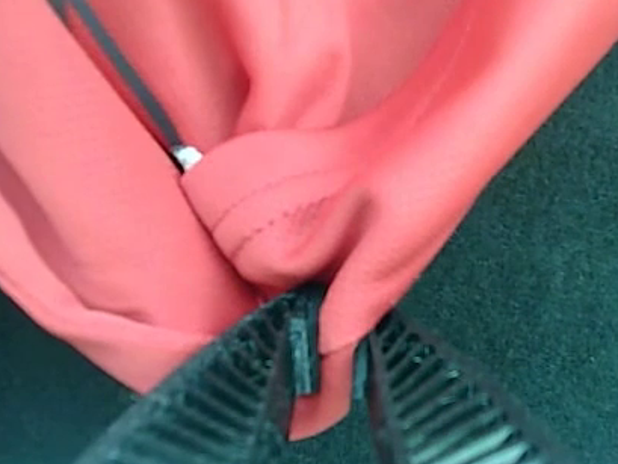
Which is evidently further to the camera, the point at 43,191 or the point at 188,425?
the point at 43,191

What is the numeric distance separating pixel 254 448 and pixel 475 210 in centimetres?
9.0

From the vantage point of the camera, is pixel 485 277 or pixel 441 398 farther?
pixel 485 277

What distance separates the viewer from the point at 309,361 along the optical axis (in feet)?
0.39

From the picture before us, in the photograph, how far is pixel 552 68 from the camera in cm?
11.2

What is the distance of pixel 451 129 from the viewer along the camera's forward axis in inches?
4.50

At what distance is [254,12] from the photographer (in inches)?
5.55

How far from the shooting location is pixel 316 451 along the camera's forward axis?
0.17 meters

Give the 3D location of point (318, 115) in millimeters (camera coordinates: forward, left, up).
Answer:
(148, -2, 25)

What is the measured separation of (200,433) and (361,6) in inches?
3.78

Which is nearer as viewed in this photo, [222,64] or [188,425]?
[188,425]

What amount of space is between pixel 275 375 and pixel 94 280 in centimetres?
5.2

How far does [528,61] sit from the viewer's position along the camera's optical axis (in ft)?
0.36

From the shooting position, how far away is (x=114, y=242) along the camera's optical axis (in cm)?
13.9

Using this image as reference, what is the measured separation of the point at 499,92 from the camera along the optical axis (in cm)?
11.2

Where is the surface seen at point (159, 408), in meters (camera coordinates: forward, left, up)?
(0.097, 0.020, -0.024)

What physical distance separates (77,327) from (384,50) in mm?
85

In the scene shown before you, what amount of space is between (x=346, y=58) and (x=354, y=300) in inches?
2.28

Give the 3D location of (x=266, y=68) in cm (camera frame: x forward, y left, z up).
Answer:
(14.3, 0.9, 3.4)

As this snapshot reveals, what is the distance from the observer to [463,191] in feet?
0.38

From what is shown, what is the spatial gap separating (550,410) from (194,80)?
4.53 inches
